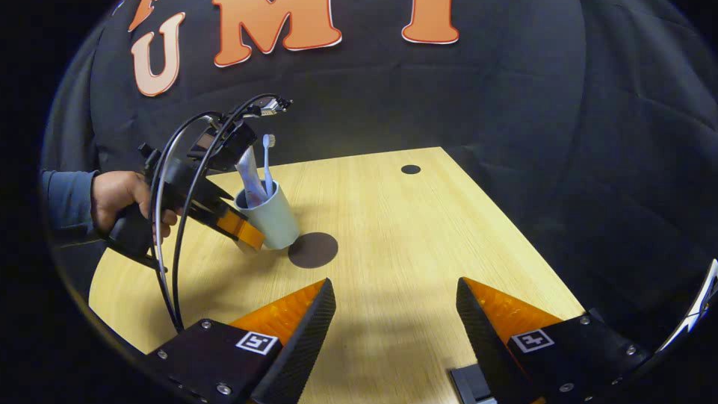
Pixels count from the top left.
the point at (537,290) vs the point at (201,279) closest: point at (537,290)
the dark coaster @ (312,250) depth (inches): 16.5
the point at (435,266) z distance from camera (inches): 13.9
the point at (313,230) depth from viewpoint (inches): 18.4
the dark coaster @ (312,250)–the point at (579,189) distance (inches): 30.3
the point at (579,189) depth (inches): 19.8
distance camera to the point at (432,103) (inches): 23.7
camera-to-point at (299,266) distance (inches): 15.4
